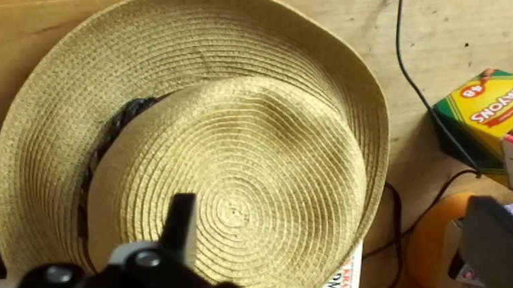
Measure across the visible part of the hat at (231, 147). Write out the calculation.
Physical size ≈ 31.2 cm
Edges: (7, 114), (386, 170)
Size in pixels = sqrt((386 - 7)^2 + (170 - 114)^2) = 383 px
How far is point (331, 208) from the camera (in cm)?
31.9
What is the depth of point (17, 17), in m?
0.33
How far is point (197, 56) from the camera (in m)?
0.37
